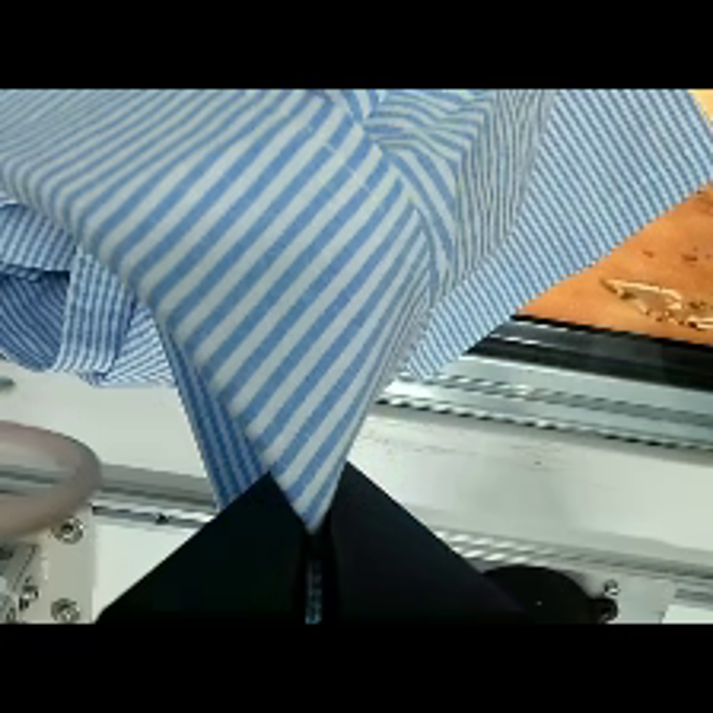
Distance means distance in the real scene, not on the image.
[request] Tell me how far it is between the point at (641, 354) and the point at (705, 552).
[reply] about 146 millimetres
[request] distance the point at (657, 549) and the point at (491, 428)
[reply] about 139 millimetres
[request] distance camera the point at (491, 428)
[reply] about 430 millimetres
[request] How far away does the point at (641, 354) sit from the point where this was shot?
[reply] about 407 millimetres
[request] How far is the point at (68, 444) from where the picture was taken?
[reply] about 448 millimetres
